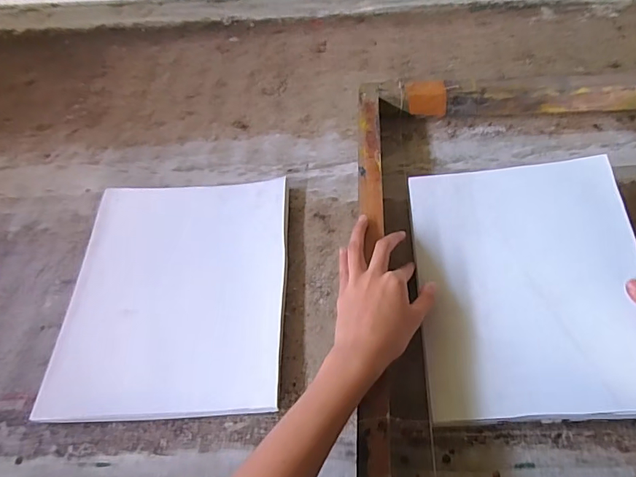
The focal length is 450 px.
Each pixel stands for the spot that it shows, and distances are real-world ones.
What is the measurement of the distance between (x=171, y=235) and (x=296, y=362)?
0.207 metres

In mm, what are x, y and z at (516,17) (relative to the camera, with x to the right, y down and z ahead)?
(323, -361, 705)

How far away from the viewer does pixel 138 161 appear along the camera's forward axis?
0.630 meters

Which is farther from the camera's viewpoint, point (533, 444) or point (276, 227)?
point (276, 227)

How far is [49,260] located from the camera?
1.840ft

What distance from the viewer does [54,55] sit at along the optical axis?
30.50 inches

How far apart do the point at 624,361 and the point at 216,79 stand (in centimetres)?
64.2

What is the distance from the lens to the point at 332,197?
0.557m

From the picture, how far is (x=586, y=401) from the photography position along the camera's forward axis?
36.8 cm

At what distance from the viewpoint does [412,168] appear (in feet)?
1.856

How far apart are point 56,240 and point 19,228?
0.055 meters

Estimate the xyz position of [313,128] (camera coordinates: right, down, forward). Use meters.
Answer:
(-0.006, -0.154, 0.627)

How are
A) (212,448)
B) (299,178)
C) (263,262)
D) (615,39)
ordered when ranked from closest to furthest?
(212,448)
(263,262)
(299,178)
(615,39)

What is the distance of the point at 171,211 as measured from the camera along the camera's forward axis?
0.546 m

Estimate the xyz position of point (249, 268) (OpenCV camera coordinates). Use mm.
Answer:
(-74, 32, 498)

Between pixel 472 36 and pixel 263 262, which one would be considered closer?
pixel 263 262

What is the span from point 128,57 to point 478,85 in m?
0.554

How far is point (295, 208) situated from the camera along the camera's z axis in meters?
0.554

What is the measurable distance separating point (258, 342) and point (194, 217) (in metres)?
0.177

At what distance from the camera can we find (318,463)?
0.322 m

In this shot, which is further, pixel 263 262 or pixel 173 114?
pixel 173 114

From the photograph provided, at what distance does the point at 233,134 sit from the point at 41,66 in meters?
0.374

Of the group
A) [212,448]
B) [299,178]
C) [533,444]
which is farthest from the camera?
[299,178]
